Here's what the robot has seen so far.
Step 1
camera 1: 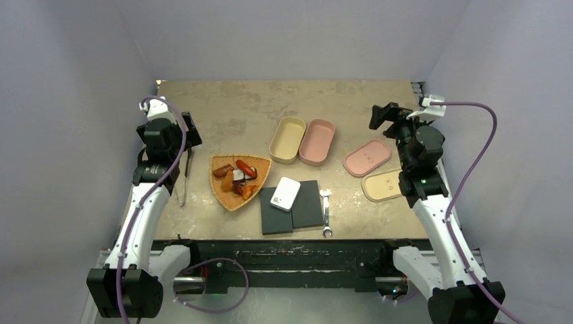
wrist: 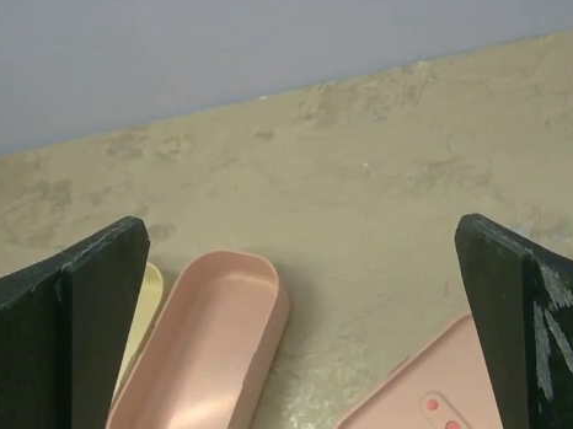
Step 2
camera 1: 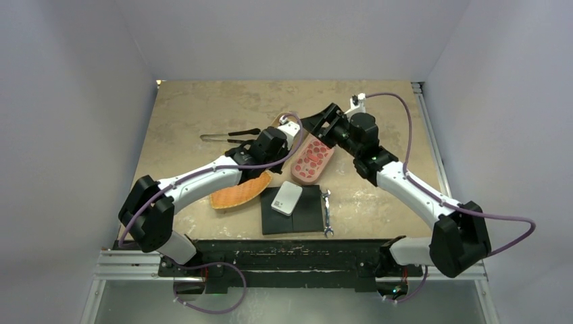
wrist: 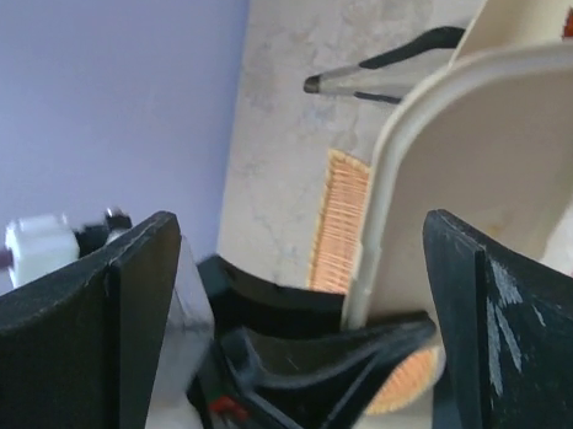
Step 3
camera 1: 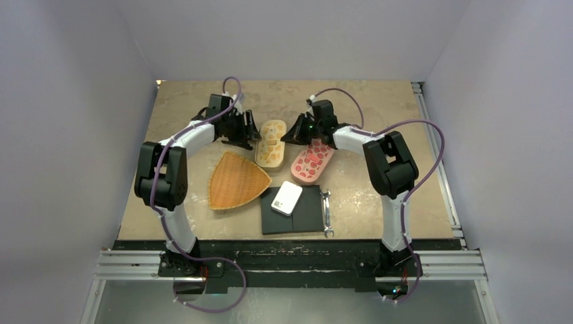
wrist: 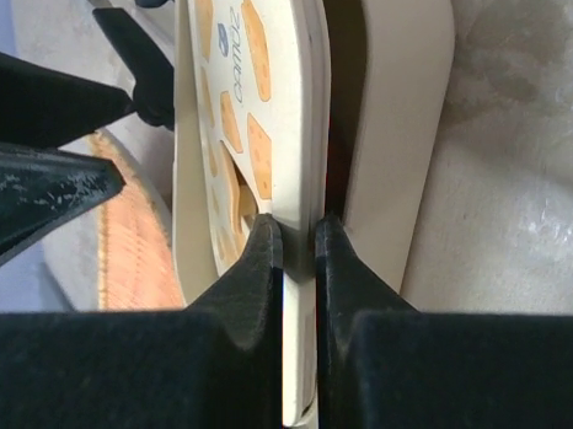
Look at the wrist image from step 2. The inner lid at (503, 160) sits 205 mm from the camera.
